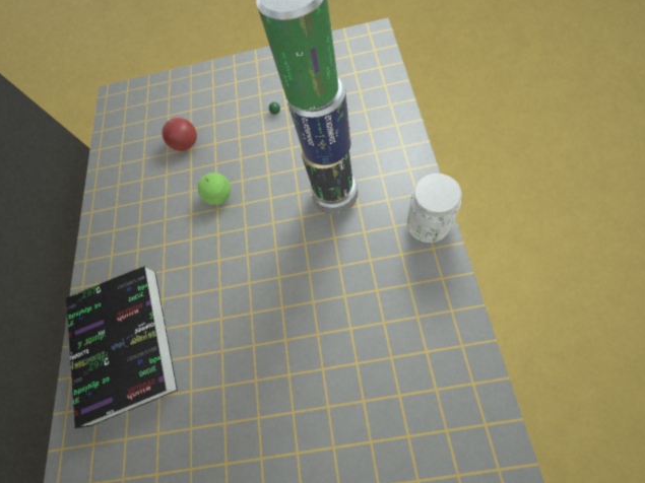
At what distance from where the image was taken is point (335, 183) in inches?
22.46

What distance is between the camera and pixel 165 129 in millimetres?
714

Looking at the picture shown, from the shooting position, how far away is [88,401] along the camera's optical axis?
55.5 centimetres

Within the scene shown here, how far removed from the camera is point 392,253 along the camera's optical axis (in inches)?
24.07

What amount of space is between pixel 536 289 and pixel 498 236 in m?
0.25

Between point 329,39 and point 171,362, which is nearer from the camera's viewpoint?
point 329,39

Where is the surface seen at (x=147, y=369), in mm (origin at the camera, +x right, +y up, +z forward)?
(-274, -201, 561)

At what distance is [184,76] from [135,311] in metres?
0.57

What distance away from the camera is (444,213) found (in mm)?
510

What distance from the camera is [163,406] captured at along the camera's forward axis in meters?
0.57

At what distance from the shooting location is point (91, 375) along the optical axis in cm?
57.0

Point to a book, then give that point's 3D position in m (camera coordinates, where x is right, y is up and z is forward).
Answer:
(118, 347), at (-0.332, -0.172, 0.581)

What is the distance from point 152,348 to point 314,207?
360 millimetres

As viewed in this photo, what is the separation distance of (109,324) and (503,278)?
4.490 feet

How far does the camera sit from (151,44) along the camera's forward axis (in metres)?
2.31

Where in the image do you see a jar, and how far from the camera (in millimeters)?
(433, 207), 513 millimeters

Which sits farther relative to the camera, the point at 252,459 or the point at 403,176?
the point at 403,176

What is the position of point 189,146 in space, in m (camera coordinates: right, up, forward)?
(-0.275, 0.196, 0.738)

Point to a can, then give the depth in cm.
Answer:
[302,48], 34.4 cm

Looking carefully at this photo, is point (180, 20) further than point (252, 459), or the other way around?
point (180, 20)
